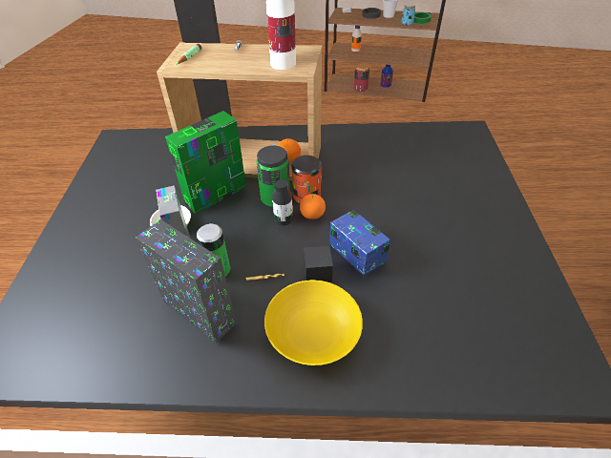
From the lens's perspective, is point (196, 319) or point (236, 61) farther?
point (236, 61)

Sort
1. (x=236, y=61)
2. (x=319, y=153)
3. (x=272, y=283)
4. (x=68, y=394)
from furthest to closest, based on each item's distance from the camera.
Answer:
(x=319, y=153) → (x=236, y=61) → (x=272, y=283) → (x=68, y=394)

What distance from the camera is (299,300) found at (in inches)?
35.32

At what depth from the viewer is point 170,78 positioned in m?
1.051

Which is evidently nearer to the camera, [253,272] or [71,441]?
[71,441]

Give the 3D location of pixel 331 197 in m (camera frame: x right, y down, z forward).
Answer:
(0.068, -0.082, 1.140)

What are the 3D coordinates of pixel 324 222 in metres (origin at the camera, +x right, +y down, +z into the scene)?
(0.045, -0.015, 1.077)

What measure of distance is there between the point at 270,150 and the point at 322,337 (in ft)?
1.531

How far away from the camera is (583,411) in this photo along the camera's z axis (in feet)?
2.489

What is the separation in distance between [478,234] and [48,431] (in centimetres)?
93.3

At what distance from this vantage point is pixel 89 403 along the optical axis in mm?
767

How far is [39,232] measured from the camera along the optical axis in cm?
194.6

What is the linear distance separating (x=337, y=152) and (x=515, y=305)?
0.630 metres

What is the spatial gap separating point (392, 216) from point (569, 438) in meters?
0.895

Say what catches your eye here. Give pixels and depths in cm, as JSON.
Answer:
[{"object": "can", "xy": [305, 176], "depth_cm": 105.1}, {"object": "bottle", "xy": [283, 203], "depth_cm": 101.9}, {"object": "box", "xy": [207, 160], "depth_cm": 103.2}]

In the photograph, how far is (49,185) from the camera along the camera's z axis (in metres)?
2.181

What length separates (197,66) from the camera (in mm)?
1019

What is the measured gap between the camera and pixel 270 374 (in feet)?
2.637
